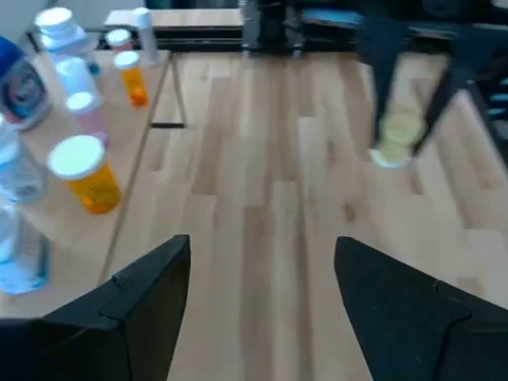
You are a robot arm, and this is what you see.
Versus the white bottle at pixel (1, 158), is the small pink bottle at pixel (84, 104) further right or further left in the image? Right.
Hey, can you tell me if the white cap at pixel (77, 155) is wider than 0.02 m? Yes.
